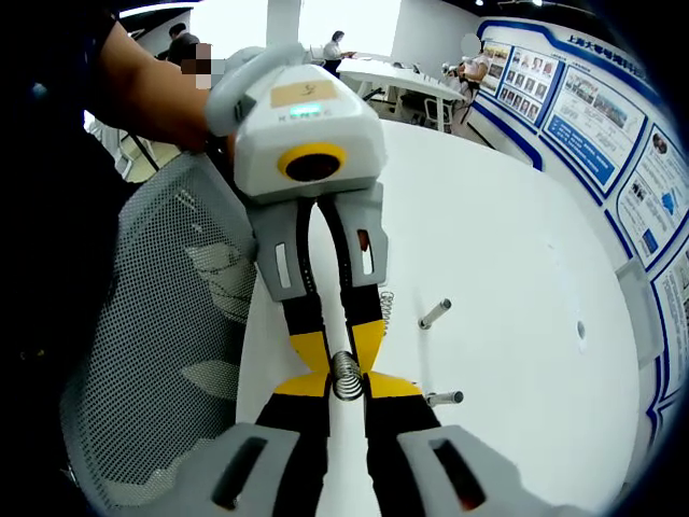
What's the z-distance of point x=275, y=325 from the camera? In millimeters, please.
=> About 238 millimeters.
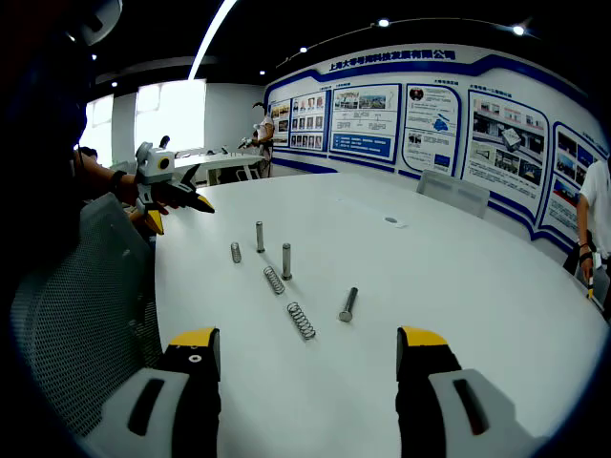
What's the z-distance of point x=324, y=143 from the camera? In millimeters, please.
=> About 2974 millimeters.
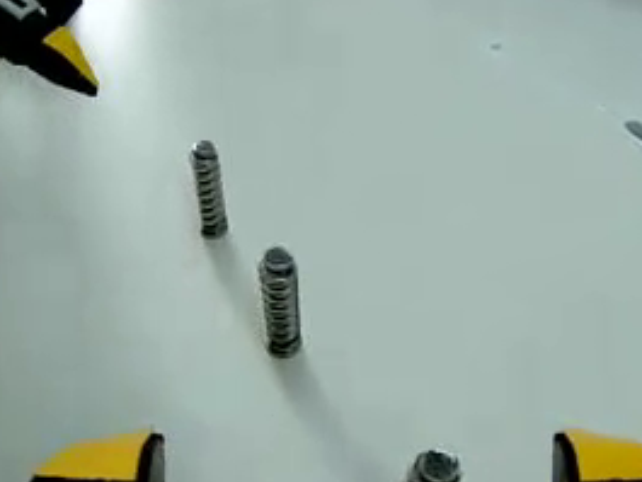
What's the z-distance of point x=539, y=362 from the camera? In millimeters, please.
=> About 230 millimeters.
